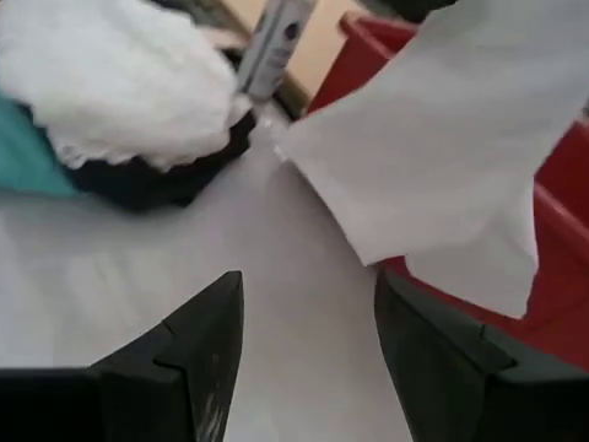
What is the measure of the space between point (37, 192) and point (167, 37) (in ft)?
0.705

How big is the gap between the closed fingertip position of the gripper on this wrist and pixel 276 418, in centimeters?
29.3

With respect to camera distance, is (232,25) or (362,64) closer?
(362,64)

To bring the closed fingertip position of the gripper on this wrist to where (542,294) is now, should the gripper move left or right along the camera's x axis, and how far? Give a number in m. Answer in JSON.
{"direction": "right", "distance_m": 0.236}

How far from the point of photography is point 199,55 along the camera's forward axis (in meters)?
0.442

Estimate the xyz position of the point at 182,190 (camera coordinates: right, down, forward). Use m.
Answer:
(-0.128, -0.034, 0.443)

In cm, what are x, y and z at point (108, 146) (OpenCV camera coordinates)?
(-17.6, -7.0, 36.4)

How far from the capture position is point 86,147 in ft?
1.162

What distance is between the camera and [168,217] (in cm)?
44.3

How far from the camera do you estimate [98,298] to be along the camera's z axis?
1.130 feet

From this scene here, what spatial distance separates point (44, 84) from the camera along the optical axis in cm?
32.7

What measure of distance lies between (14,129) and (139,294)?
0.630ft

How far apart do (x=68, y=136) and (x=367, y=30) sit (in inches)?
14.67

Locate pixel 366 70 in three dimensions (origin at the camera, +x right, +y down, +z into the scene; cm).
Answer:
(8.4, -17.6, 46.9)

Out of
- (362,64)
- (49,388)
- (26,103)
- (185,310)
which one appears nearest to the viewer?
(49,388)

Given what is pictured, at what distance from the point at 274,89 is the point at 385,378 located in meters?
0.507

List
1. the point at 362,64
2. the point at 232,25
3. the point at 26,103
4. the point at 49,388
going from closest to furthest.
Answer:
the point at 49,388 → the point at 26,103 → the point at 362,64 → the point at 232,25

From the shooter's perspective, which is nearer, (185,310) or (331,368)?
(185,310)

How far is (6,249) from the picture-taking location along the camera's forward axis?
332mm

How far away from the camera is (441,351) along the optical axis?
0.073 metres

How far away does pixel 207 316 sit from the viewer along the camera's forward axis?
0.244 ft

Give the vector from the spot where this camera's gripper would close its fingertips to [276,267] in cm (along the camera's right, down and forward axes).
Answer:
(-2.6, 3.6, 36.6)

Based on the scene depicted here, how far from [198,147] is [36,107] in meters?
0.151

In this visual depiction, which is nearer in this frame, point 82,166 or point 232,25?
point 82,166

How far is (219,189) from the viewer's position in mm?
514

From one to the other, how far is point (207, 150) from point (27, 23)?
0.676 feet

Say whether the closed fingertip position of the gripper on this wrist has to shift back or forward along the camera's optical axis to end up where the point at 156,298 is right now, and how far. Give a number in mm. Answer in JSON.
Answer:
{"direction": "forward", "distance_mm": 263}
